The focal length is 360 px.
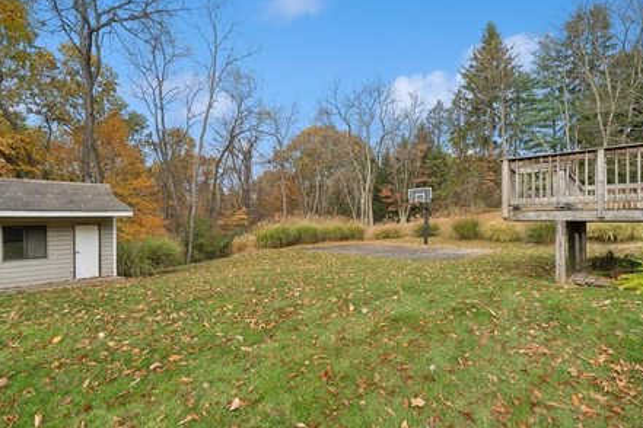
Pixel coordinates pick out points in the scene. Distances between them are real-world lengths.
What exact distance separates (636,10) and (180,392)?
2568 centimetres

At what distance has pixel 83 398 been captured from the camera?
2.80 m

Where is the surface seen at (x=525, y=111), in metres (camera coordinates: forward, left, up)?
(27.85, -15.20, 7.73)

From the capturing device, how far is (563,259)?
6046 mm

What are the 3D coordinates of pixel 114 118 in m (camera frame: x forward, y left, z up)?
(19.03, 11.32, 5.21)

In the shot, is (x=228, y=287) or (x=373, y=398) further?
(x=228, y=287)

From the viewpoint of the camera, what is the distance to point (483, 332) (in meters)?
3.96

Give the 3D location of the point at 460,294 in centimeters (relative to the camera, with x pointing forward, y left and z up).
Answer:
(526, -196, -115)

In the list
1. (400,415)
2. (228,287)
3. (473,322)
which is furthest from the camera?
(228,287)

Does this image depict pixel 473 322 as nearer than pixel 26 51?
Yes

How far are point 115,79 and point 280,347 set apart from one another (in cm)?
2016

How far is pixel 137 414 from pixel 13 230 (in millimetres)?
8644

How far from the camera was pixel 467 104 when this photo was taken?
3148 centimetres

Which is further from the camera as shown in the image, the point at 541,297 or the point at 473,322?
the point at 541,297

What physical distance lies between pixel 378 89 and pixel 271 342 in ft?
89.1

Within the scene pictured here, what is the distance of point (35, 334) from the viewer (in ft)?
13.5

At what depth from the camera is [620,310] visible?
14.5 ft

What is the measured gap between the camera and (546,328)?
4039 millimetres

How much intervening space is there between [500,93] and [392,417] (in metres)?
31.2

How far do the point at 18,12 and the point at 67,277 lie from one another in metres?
11.5

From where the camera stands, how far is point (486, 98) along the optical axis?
30175mm

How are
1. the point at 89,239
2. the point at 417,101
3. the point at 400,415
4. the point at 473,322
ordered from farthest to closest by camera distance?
the point at 417,101
the point at 89,239
the point at 473,322
the point at 400,415

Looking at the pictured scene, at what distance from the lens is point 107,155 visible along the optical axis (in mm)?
18885
